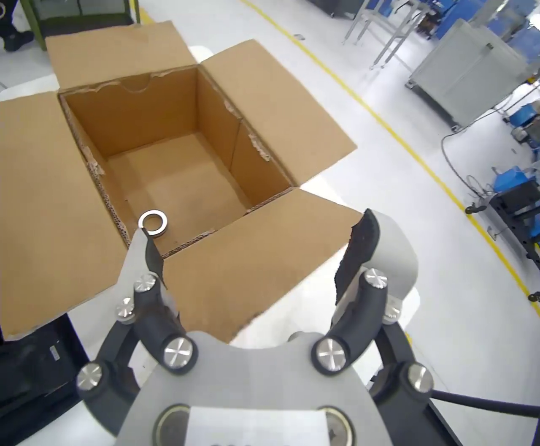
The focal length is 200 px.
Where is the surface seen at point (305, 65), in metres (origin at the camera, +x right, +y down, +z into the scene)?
(0.443, -1.565, 2.027)

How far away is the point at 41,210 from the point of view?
0.198m

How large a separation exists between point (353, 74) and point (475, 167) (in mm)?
1724

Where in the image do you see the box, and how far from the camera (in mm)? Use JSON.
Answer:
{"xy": [177, 168], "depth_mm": 440}

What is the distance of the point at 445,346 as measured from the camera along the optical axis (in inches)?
42.61

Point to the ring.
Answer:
[153, 221]

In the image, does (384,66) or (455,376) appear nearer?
(455,376)

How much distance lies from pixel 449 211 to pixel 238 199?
200.5 cm

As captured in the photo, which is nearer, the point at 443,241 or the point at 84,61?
the point at 84,61

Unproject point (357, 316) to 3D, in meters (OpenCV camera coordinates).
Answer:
(0.031, 0.034, 0.065)

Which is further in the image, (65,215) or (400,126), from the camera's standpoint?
(400,126)

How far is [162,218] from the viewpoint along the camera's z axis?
0.376 metres

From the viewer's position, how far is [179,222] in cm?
39.8

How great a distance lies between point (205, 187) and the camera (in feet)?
1.446

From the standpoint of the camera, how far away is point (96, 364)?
0.207 feet

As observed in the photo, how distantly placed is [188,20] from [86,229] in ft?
8.385

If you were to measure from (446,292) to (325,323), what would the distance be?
4.691 feet

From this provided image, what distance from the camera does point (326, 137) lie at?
0.319 m

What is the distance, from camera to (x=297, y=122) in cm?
32.8
